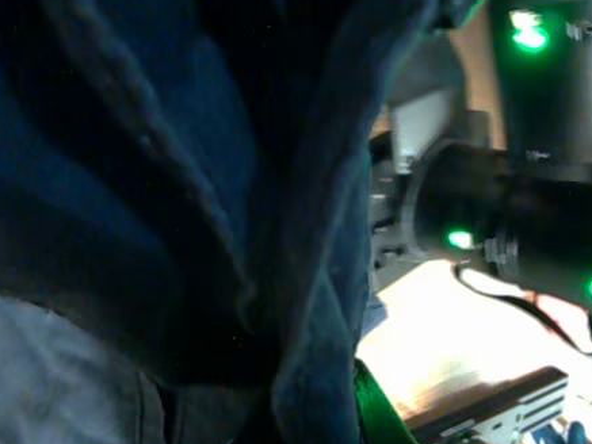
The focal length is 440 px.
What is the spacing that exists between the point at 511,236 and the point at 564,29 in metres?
0.075

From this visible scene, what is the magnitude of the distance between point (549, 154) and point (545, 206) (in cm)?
2.8

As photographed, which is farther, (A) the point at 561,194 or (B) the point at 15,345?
(B) the point at 15,345

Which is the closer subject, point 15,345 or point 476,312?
point 15,345

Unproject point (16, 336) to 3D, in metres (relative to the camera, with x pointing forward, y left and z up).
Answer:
(0.218, 0.134, -0.055)

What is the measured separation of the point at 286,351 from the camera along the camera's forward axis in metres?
0.082

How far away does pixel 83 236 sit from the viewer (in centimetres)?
15.6

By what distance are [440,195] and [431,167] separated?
0.019 metres

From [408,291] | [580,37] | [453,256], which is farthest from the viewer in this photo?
[408,291]

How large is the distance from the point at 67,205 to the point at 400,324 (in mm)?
300

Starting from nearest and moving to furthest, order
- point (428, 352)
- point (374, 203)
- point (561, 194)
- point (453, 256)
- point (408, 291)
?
point (561, 194), point (453, 256), point (374, 203), point (408, 291), point (428, 352)

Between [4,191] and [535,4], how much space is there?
0.166 meters

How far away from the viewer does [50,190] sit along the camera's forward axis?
0.153 metres

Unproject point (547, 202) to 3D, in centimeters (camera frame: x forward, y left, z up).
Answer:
(14.5, -8.6, 0.7)

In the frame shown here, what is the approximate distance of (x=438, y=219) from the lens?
187 mm

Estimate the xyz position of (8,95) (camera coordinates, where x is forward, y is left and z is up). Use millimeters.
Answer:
(148, 93, 41)

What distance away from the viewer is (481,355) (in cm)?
45.2

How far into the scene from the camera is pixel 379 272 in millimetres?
221

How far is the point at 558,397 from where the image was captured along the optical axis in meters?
0.517

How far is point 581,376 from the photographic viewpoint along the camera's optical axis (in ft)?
1.833

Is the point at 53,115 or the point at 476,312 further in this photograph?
the point at 476,312

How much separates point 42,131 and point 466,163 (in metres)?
0.162

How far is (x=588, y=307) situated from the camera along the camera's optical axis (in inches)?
5.32
